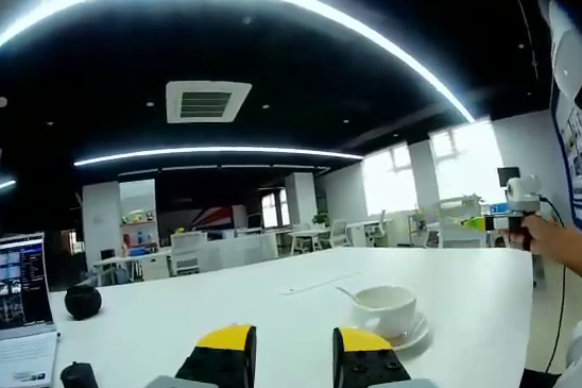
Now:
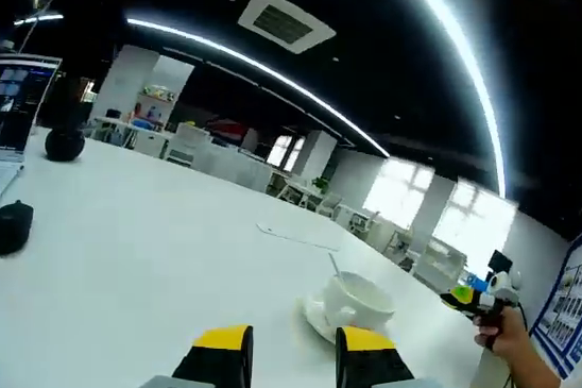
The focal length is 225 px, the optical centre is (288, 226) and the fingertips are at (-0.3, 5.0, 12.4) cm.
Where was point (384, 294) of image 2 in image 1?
[401, 289]
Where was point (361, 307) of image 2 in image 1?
[383, 312]
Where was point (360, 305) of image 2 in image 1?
[380, 311]
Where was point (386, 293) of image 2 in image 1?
[401, 288]
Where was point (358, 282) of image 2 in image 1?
[373, 293]
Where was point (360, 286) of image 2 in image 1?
[376, 295]
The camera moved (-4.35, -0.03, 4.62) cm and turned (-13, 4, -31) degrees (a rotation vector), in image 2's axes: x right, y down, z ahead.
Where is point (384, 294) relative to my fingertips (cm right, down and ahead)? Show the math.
In image 1: (401, 289)
Lens distortion: too large to triangulate
Depth: about 30.3 cm
Right of the camera: about 14.4 cm
Down from the camera: about 10.3 cm
From the fingertips = (right, down, depth) - fingertips = (14.4, 10.3, 30.3) - (-0.3, 5.0, 12.4) = (14.7, 5.3, 17.9) cm
Between the fingers? no
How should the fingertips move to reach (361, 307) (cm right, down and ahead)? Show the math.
In image 1: (383, 312)
Lens distortion: too large to triangulate
Depth: about 24.0 cm
Right of the camera: about 8.5 cm
Down from the camera: about 9.5 cm
From the fingertips = (right, down, depth) - fingertips = (8.5, 9.5, 24.0) - (-0.3, 5.0, 12.4) = (8.8, 4.5, 11.6) cm
Between the fingers? no
